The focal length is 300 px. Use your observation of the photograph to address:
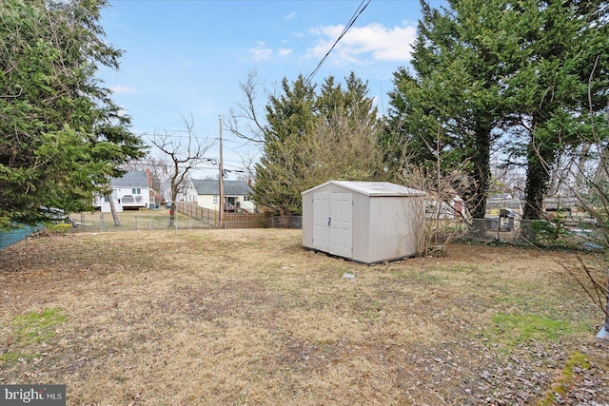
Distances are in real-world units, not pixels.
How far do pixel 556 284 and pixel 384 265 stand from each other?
3.02 meters

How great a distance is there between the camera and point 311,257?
7.59 meters

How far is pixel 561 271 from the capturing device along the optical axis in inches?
244

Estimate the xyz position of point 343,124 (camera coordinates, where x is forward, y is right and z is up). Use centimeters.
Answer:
(1347, 180, 360)

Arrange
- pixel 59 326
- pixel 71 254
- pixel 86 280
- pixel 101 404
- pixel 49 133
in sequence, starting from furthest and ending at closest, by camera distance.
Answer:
pixel 71 254, pixel 86 280, pixel 49 133, pixel 59 326, pixel 101 404

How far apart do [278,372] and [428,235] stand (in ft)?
19.5

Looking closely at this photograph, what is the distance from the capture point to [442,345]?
3.08m

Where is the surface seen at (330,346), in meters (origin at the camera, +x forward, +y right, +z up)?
(3.05, 0.27, -1.48)

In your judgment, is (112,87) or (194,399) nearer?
(194,399)

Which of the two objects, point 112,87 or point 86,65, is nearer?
point 86,65

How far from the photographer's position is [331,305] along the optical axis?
13.8ft

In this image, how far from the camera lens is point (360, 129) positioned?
1274 centimetres

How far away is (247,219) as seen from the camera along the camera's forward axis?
18266mm

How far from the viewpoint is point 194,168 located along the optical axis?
64.0 feet

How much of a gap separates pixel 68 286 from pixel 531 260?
9.88 metres

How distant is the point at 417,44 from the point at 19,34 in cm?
1318

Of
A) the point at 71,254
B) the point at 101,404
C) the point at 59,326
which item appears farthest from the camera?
the point at 71,254

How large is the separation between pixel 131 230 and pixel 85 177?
9.84m

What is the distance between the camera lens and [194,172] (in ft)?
86.0

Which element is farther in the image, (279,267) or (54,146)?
(279,267)

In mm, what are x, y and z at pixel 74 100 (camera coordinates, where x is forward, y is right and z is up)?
(5395, -4190, 1874)

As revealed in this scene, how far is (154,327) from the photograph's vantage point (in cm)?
348

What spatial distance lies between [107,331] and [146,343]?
0.67 m
